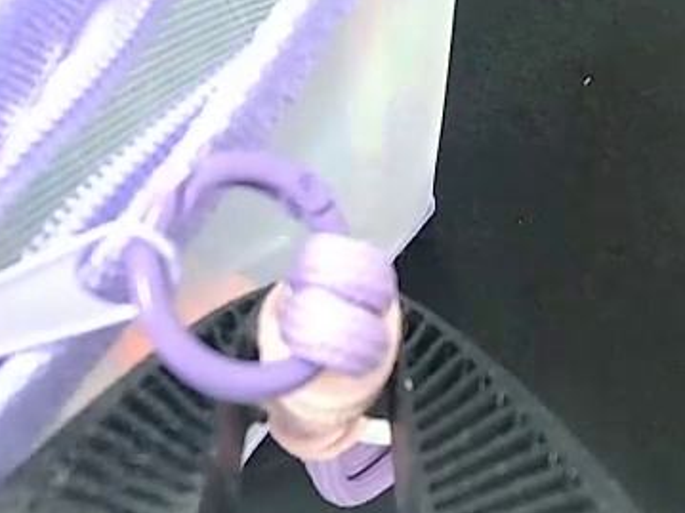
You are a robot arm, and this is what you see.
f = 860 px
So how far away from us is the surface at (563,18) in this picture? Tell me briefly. I'd say 334 mm.
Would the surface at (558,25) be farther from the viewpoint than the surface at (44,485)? yes
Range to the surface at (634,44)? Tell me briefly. 336 mm or so.
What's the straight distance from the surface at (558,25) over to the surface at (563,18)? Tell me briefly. Just about 4 mm.
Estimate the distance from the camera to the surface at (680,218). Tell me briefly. About 329 mm.
